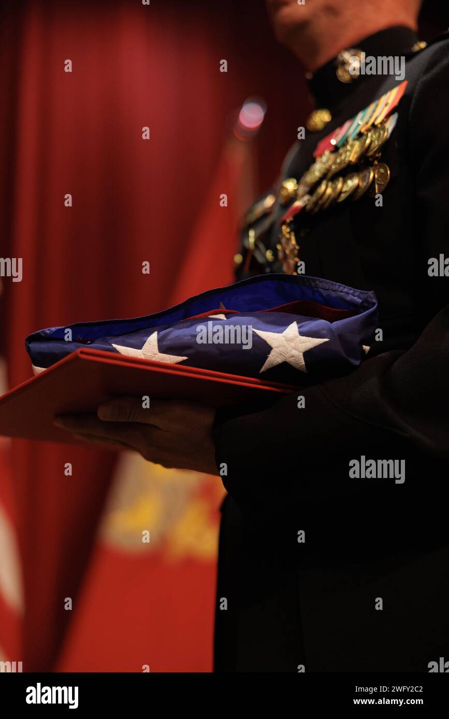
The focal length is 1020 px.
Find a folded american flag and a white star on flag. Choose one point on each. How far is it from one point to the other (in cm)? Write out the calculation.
Folded american flag: pixel (236, 329), depth ≈ 92.9 cm
White star on flag: pixel (288, 346), depth ≈ 92.6 cm
Gap in the image plane ≈ 4.9 cm
Depth gap = 92.9 - 92.6 = 0.3 cm
Distance = √(gap in the image plane² + depth gap²) = √(4.9² + 0.3²) = 4.9 cm
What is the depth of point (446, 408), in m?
0.93
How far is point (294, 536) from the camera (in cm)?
100.3
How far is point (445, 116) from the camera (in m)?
1.03
